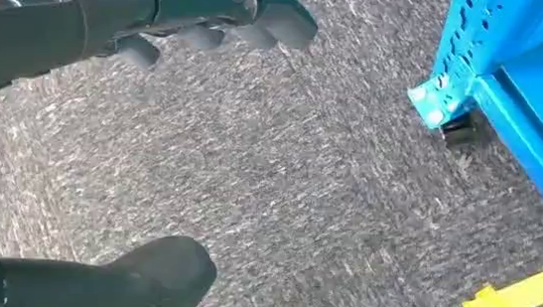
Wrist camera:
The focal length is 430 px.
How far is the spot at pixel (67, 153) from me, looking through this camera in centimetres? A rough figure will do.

approximately 71 cm

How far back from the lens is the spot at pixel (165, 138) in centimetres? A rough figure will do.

approximately 67 cm

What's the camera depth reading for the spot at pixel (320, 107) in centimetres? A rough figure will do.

approximately 63 cm

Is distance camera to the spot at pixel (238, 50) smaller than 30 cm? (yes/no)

no

